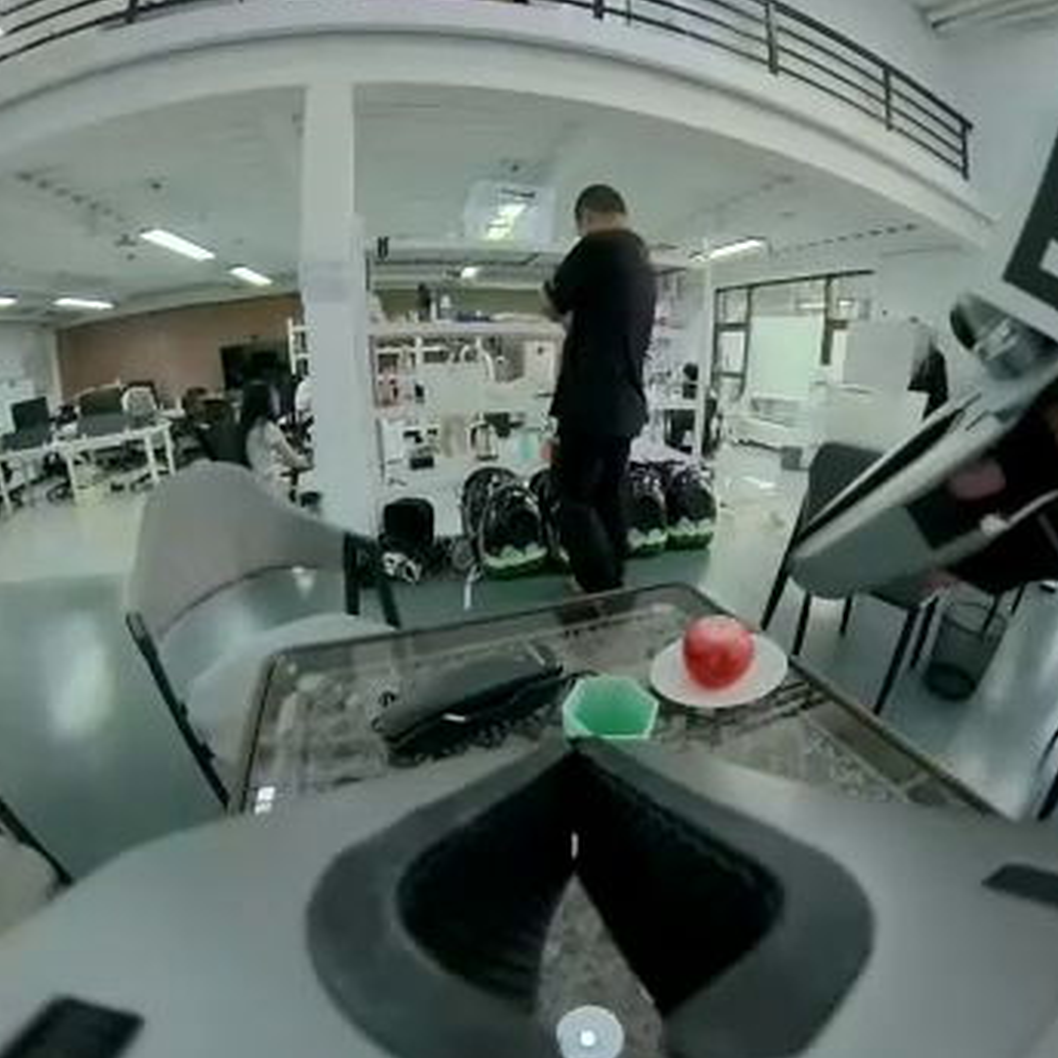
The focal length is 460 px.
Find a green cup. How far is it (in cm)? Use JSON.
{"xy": [610, 708], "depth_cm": 34.7}
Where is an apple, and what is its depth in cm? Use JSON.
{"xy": [718, 647], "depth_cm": 46.9}
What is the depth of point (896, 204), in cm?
268.3
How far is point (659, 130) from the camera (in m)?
2.215
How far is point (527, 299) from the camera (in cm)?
572.5
